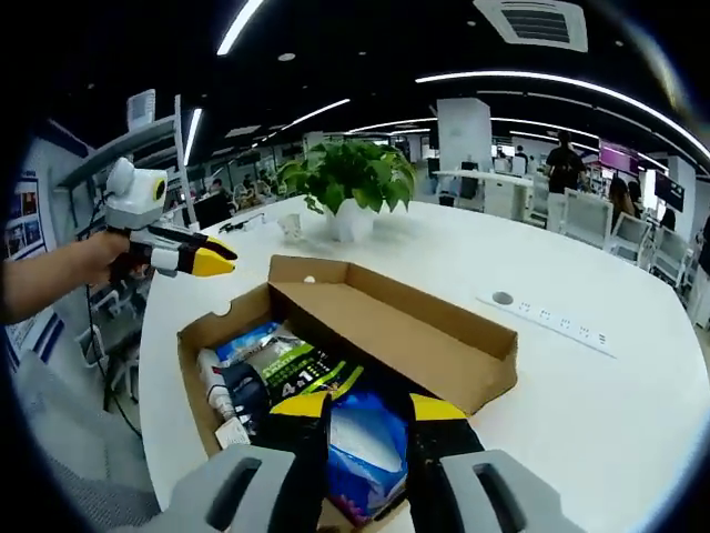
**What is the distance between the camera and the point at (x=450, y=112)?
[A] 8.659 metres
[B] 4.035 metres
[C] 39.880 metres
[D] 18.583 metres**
[B]

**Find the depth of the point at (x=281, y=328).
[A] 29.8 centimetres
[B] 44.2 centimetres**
[A]

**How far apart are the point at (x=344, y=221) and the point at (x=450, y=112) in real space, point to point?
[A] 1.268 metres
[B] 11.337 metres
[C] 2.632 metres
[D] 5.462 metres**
[D]

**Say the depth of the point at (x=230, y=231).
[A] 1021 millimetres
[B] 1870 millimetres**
[A]

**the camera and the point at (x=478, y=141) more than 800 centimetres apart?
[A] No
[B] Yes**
[A]

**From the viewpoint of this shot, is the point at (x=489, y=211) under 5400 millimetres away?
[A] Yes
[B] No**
[A]

